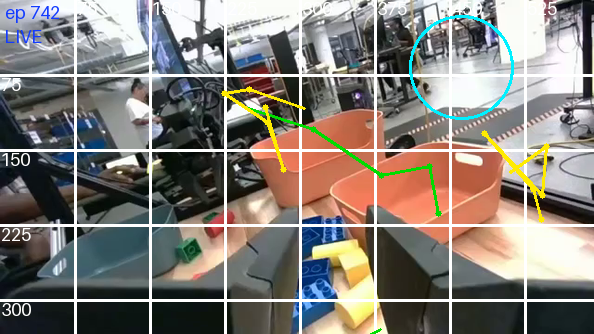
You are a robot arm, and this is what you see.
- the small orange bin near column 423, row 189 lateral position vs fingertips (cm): right 18.6
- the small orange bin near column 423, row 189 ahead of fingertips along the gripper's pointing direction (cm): 34.5
